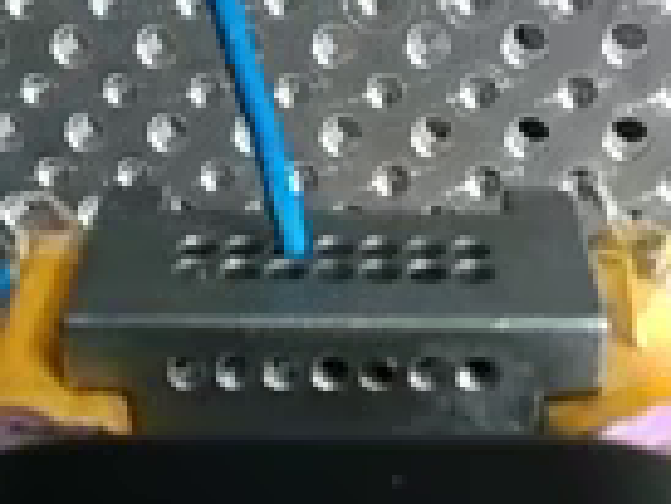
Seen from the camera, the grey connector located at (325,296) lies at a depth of 116 millimeters.
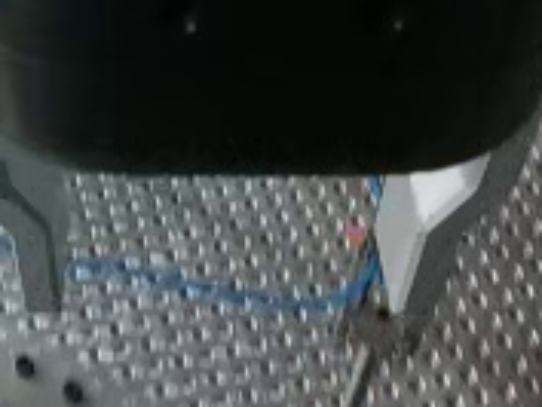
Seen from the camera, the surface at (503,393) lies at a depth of 495 millimeters.
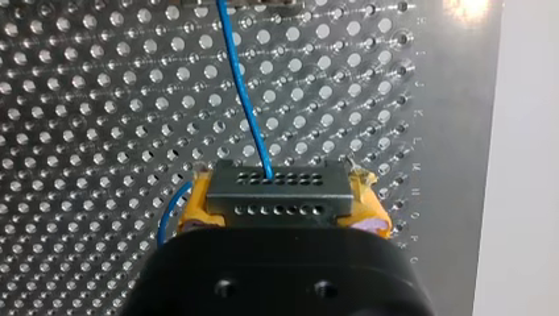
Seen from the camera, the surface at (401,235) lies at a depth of 310 millimeters.
